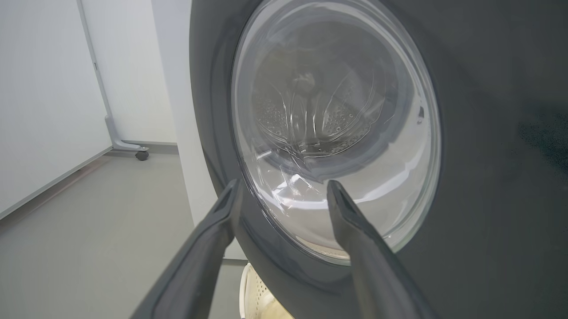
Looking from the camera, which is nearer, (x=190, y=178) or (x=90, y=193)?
(x=190, y=178)

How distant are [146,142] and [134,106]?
0.20 metres

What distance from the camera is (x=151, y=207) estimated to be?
2.679 feet

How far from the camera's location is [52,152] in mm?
805

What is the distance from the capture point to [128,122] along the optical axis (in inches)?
43.29

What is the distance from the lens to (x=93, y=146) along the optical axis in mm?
996

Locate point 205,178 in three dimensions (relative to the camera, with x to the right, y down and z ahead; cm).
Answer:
(-17.1, 5.6, 48.2)

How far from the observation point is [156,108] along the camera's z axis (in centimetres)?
105.6

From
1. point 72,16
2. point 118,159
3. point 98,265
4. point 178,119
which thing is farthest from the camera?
point 118,159

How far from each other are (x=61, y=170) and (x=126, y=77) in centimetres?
47.7

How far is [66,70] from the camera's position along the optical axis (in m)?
0.84

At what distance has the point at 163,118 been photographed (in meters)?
1.08

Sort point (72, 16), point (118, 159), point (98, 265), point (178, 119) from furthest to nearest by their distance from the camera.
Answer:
point (118, 159) > point (72, 16) > point (98, 265) > point (178, 119)

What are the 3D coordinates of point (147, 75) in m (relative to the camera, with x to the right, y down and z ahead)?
(-0.619, -0.359, 0.984)

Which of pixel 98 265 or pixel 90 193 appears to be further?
pixel 90 193

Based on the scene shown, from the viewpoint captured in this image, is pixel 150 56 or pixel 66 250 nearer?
pixel 66 250

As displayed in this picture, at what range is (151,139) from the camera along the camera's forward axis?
113.9 cm

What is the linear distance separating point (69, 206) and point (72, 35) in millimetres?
693

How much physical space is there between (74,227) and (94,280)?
0.28 metres

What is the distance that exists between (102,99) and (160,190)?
0.56 meters

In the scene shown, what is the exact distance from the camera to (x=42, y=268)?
57.4 cm

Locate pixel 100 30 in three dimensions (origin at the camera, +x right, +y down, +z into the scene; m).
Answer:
(-0.786, -0.534, 0.903)

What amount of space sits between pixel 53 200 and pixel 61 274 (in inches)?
17.30
